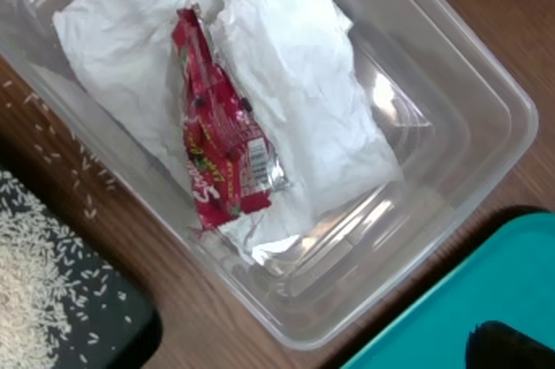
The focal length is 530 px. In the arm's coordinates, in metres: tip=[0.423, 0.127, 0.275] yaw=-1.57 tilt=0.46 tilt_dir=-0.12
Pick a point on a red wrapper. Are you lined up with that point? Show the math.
Red wrapper: pixel (233, 161)
Spot straight below the gripper: (196, 214)
Offset right in the picture ≈ 0.023 m
Offset up in the picture ≈ 0.032 m
Picture right, in the arm's axes = (cos(yaw), sin(yaw)) = (cos(-1.57), sin(-1.57)) = (0.001, -1.000)
Picture up, in the arm's axes = (-sin(yaw), cos(yaw)) = (1.000, 0.001)
Move = offset right × picture right + offset up × picture up = 0.023 × (0.001, -1.000) + 0.032 × (1.000, 0.001) = (0.032, -0.023) m
New position = tip + move = (0.423, 0.127) + (0.032, -0.023) = (0.455, 0.104) m
Length of the move = √(0.032² + (-0.023)²) = 0.039 m
Lined up (within 0.02 m)? 0.039 ≥ 0.02, so no
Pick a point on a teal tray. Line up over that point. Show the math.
Teal tray: pixel (542, 282)
Spot straight below the gripper: (196, 214)
Offset right in the picture ≈ 0.256 m
Offset up in the picture ≈ -0.055 m
Picture right, in the arm's axes = (cos(yaw), sin(yaw)) = (cos(-1.57), sin(-1.57)) = (0.001, -1.000)
Picture up, in the arm's axes = (-sin(yaw), cos(yaw)) = (1.000, 0.001)
Move = offset right × picture right + offset up × picture up = 0.256 × (0.001, -1.000) + (-0.055) × (1.000, 0.001) = (-0.055, -0.256) m
New position = tip + move = (0.423, 0.127) + (-0.055, -0.256) = (0.368, -0.129) m
Length of the move = √((-0.055)² + (-0.256)²) = 0.262 m
Lined up already (within 0.02 m)? 0.262 ≥ 0.02, so no
